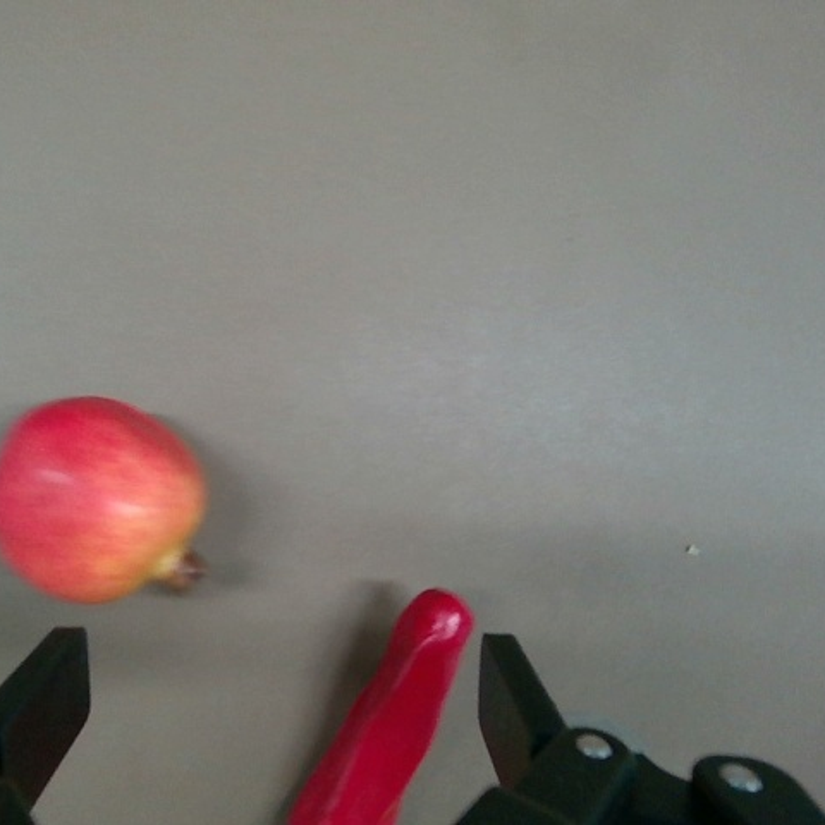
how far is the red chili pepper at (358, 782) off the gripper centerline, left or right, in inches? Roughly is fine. Should be 1 in right.
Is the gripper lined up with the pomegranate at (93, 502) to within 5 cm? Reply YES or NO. NO
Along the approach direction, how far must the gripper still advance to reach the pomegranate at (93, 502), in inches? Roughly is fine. About 2 in, forward only.
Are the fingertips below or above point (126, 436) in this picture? In the picture, the fingertips are below point (126, 436).
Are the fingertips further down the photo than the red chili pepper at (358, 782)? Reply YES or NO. NO.
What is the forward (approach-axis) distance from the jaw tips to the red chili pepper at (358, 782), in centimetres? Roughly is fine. Roughly 9 cm ahead of the tips.
